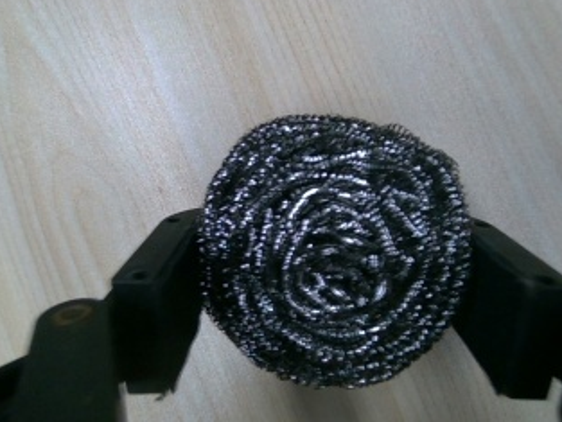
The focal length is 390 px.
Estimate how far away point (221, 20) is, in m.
0.112
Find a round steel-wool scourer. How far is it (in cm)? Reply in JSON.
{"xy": [334, 225], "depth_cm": 6.3}
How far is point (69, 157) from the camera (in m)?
0.118
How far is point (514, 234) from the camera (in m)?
0.106
